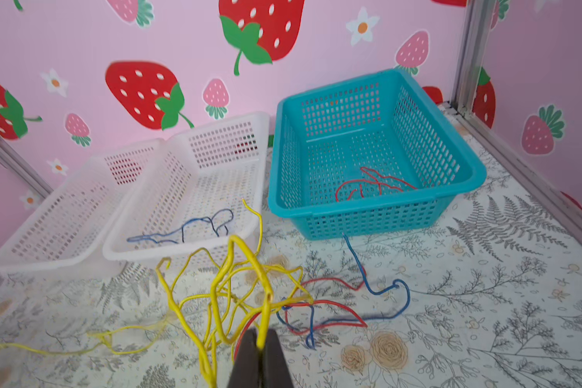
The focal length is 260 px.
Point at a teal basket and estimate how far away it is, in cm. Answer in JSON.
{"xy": [370, 120], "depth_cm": 58.2}
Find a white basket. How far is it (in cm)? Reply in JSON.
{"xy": [205, 172], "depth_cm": 66.3}
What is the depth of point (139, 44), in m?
0.576
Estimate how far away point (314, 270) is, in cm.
39.3
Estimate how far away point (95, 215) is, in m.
0.680
